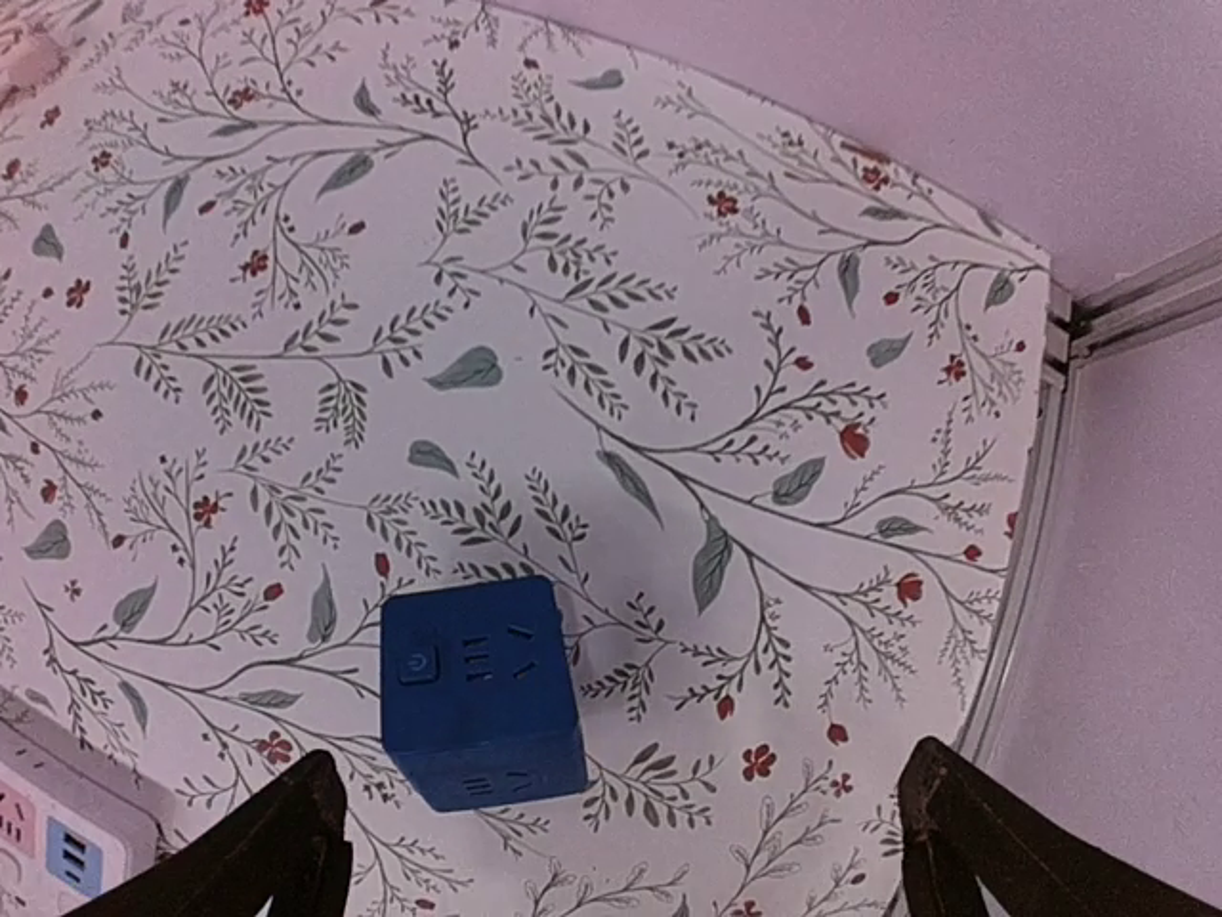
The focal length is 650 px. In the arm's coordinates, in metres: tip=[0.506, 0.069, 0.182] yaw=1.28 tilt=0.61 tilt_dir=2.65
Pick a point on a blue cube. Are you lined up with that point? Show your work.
Blue cube: at (482, 730)
Where the gripper would land if lowered straight down: (576, 684)
Offset right in the picture: about -0.029 m
Offset up in the picture: about -0.013 m
Picture right, in the arm's axes = (cos(yaw), sin(yaw)) = (cos(1.28), sin(1.28)) = (0.287, 0.958)
Picture up, in the arm's axes = (-sin(yaw), cos(yaw)) = (-0.958, 0.287)
Move = offset right * picture right + offset up * picture up = -0.029 * (0.287, 0.958) + (-0.013) * (-0.958, 0.287) = (0.004, -0.032) m
Target = tip + move = (0.506, 0.069) + (0.004, -0.032) = (0.510, 0.037) m
Length of the move = sqrt(0.004^2 + (-0.032)^2) = 0.032 m
Lined up (within 0.02 m)? 0.032 >= 0.02, so no
